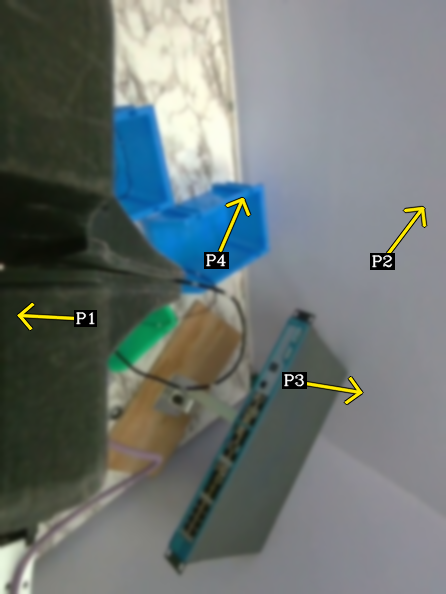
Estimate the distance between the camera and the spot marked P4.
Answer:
Roughly 30.4 inches from the viewpoint.
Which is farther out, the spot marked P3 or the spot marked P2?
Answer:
The spot marked P3, by depth.
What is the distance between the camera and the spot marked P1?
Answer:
The camera is 1.1 inches from the spot marked P1.
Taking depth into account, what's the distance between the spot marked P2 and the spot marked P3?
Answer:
Straight line: 17.8 inches.
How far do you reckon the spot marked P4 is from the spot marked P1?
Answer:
I get 30.6 inches.
